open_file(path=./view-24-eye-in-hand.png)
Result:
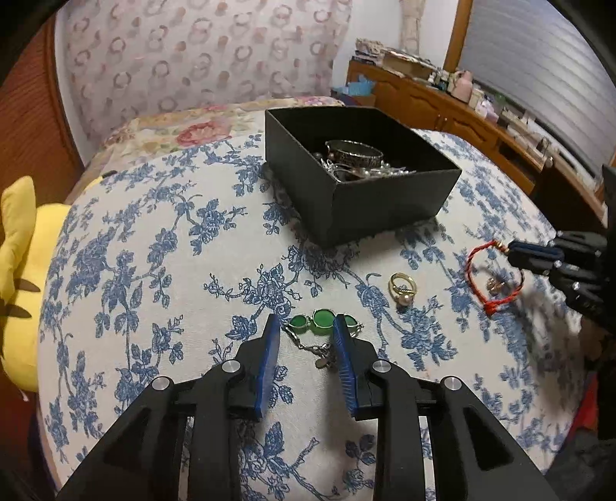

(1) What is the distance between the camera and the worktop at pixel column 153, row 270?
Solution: The worktop at pixel column 153, row 270 sits about 0.141 m away.
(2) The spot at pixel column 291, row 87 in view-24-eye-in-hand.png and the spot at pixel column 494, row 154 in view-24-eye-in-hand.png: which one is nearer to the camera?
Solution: The spot at pixel column 494, row 154 in view-24-eye-in-hand.png is closest.
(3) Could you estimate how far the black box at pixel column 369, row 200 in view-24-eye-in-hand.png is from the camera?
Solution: Depth: 0.140 m.
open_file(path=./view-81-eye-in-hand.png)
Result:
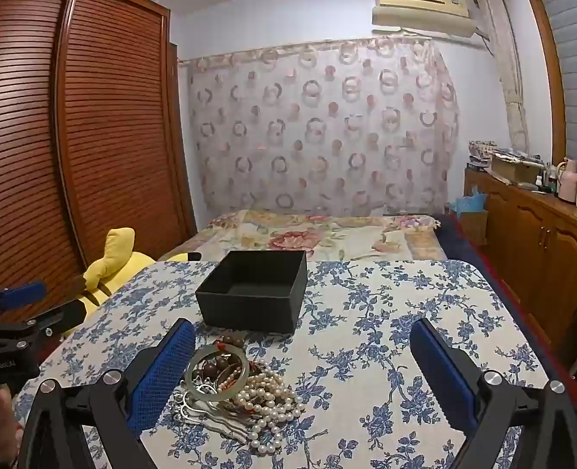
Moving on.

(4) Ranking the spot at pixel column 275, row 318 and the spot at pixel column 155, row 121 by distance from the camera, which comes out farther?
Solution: The spot at pixel column 155, row 121 lies farther out.
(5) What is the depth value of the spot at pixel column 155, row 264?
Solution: It's roughly 0.554 m from the lens.
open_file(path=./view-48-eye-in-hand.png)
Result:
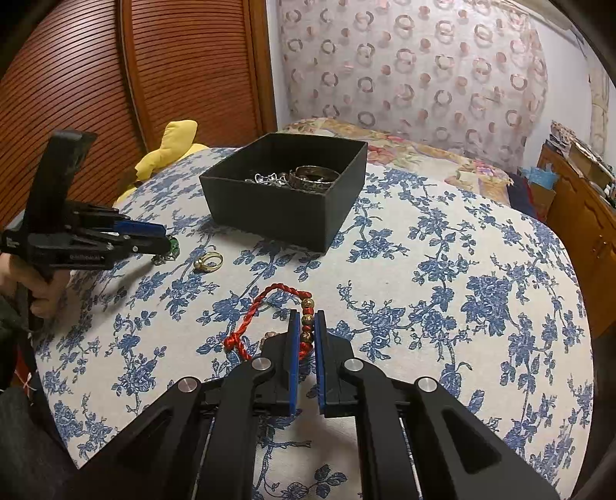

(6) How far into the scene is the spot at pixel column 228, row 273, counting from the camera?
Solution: 0.189 m.
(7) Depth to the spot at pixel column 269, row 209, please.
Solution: It's about 0.187 m away.
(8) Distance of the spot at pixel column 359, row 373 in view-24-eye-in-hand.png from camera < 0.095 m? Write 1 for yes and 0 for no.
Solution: 1
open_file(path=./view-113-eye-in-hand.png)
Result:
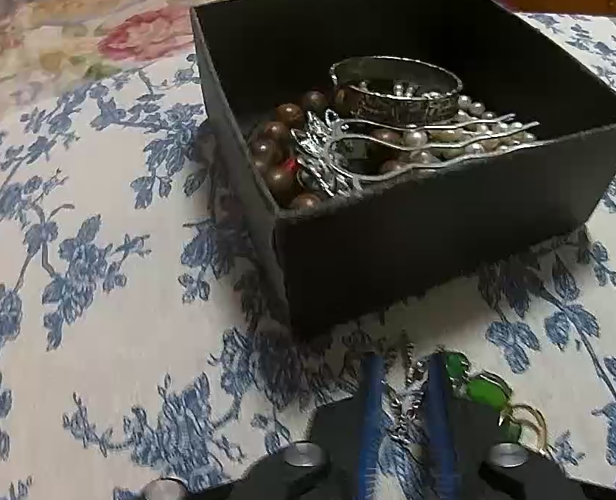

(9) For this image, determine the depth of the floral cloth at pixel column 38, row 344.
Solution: Around 0.140 m.
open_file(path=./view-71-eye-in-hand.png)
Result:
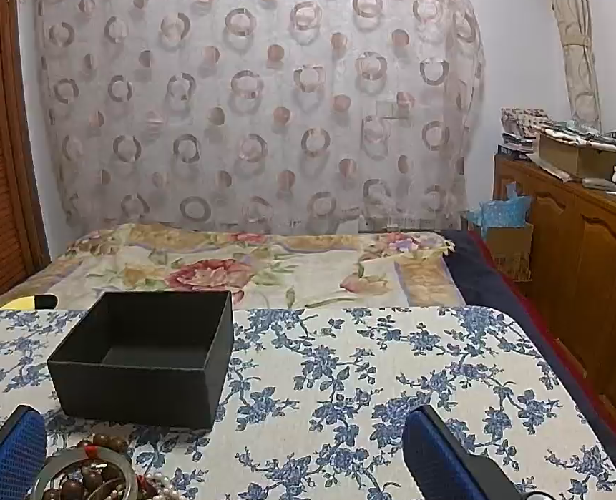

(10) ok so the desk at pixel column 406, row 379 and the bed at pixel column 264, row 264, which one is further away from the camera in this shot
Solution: the bed
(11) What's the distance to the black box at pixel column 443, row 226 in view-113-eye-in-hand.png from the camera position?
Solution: Somewhere near 0.117 m.
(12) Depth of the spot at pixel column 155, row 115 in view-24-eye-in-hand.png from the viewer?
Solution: Somewhere near 0.929 m.
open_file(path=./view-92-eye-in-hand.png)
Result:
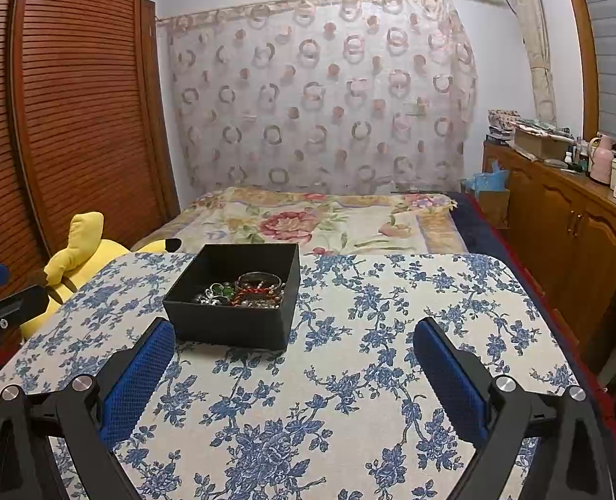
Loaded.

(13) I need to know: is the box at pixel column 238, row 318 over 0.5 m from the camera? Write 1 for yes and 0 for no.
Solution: 0
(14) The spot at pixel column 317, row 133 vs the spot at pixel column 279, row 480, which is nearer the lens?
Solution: Should be the spot at pixel column 279, row 480.
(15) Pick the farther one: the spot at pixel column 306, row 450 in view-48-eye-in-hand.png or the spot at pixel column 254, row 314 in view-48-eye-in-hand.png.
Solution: The spot at pixel column 254, row 314 in view-48-eye-in-hand.png, I'd say.
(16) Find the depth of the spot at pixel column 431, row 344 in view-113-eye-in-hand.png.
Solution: Estimated at 0.134 m.
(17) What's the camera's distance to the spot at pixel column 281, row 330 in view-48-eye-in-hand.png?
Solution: Approximately 0.152 m.
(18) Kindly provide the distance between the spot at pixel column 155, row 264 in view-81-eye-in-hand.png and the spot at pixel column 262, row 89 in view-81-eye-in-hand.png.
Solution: Close to 1.935 m.
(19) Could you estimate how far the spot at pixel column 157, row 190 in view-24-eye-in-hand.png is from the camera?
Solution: It's roughly 0.193 m from the lens.
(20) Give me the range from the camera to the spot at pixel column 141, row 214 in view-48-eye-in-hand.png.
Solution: That's 0.275 m.
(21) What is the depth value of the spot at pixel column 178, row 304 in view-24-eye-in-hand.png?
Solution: It's about 0.128 m away.
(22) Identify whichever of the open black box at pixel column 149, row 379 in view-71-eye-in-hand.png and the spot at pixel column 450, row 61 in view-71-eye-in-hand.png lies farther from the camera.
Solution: It's the spot at pixel column 450, row 61 in view-71-eye-in-hand.png.
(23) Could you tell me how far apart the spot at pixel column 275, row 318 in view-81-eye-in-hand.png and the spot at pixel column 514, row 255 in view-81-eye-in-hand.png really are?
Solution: roughly 1.628 m
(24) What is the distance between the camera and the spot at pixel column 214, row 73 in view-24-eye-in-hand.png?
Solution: It's about 1.358 m away.
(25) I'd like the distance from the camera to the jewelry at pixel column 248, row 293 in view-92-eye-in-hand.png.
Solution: 0.330 m from the camera.
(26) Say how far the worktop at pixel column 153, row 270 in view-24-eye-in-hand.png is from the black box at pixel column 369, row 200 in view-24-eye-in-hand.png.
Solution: Around 0.151 m.
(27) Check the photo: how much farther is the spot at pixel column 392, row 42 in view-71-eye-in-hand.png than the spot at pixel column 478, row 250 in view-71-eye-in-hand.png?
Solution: My estimate is 0.558 m.
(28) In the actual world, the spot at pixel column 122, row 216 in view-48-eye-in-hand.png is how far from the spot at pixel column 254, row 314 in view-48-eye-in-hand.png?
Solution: approx 0.185 m
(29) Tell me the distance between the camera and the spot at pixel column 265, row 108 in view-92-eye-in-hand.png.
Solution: Maybe 1.973 m.
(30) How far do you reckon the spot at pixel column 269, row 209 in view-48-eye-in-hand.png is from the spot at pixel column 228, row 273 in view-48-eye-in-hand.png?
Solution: That's roughly 0.062 m.
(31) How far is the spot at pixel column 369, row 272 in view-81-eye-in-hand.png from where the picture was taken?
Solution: It's roughly 0.432 m from the lens.
